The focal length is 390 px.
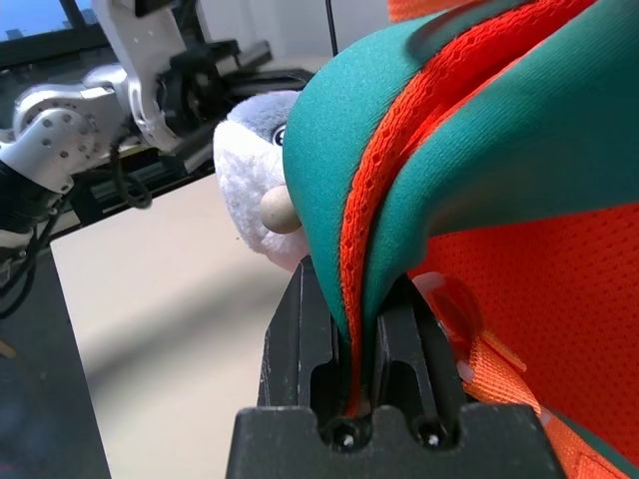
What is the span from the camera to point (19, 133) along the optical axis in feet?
1.002

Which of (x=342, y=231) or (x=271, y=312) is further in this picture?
(x=271, y=312)

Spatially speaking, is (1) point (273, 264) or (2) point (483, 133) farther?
(1) point (273, 264)

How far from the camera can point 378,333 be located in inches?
3.36

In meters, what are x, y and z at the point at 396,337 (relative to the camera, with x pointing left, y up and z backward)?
(-0.017, -0.021, -0.082)

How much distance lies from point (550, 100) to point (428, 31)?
0.091ft

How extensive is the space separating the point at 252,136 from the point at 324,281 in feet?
0.250

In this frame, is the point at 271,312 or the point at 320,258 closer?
the point at 320,258

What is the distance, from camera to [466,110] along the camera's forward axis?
73mm

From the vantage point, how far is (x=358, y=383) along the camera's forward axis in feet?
0.297

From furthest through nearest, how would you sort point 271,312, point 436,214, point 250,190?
point 271,312, point 250,190, point 436,214

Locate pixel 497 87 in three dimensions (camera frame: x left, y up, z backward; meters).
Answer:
(-0.034, 0.028, -0.071)

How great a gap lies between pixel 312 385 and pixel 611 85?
7.5 cm

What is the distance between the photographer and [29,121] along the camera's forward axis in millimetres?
306

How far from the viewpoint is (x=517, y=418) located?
0.209 ft

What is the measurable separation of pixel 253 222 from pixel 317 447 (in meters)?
0.093

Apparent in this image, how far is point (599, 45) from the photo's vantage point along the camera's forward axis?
0.212ft

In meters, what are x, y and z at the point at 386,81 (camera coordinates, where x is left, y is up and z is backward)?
(-0.015, 0.032, -0.079)

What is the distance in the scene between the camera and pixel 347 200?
0.082 metres

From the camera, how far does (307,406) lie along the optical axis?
69mm

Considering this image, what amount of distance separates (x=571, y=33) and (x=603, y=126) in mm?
18

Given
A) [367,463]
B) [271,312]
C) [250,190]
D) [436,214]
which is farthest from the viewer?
[271,312]
